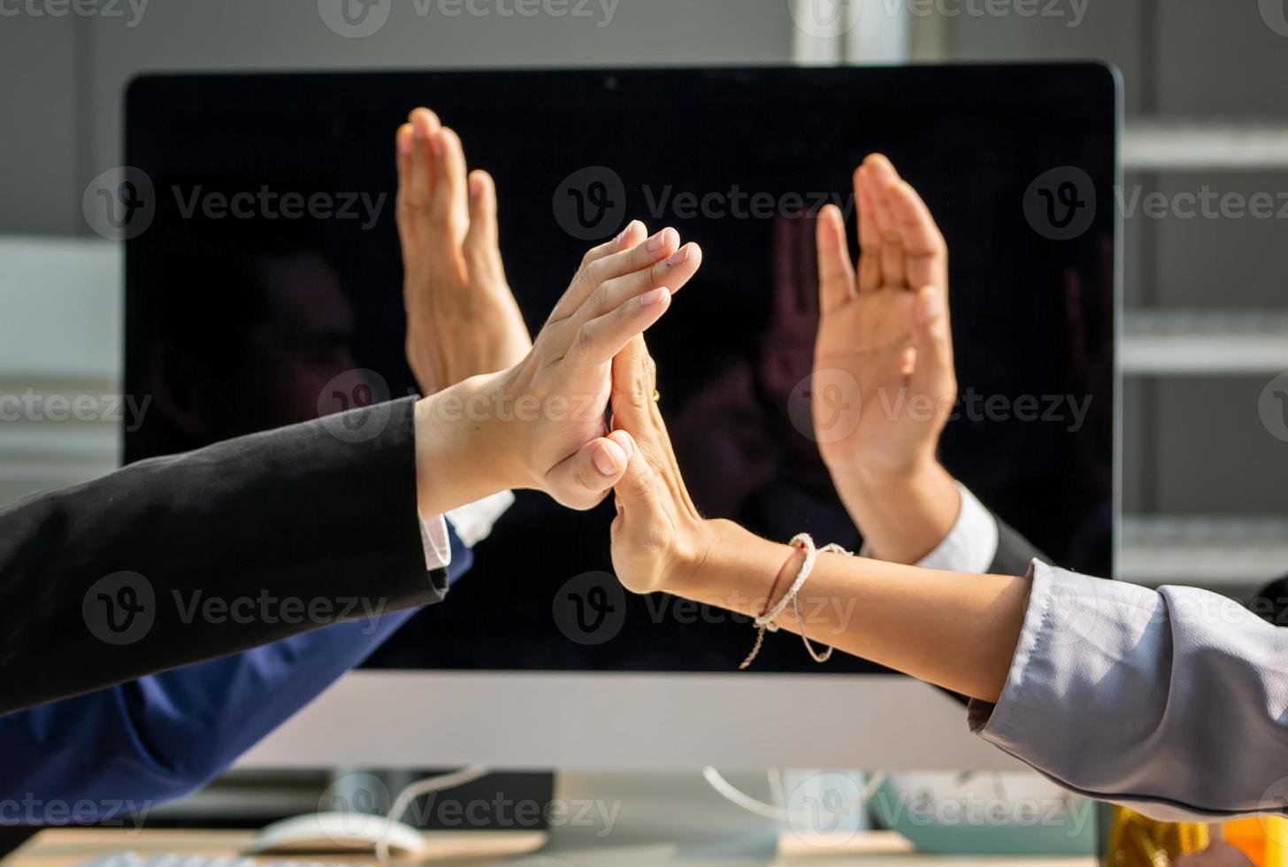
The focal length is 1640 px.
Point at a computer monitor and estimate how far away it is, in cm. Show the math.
Location: (712, 364)
Opposite edges: (133, 341), (1115, 388)
Size in pixels = sqrt((1115 - 133)^2 + (388 - 341)^2) = 983 px
Real size ≈ 60.2 cm
Distance = focal length * real size / size in pixels = 1640 * 60.2 / 983 = 100.4 cm
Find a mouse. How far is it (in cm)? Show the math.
Location: (338, 835)
Opposite edges: (256, 836), (423, 835)
Size in pixels = sqrt((423 - 256)^2 + (836 - 835)^2) = 167 px
Real size ≈ 11.3 cm
Distance = focal length * real size / size in pixels = 1640 * 11.3 / 167 = 111.0 cm
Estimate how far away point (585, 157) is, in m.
1.003
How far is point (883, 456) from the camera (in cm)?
98.4
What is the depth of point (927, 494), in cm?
98.1
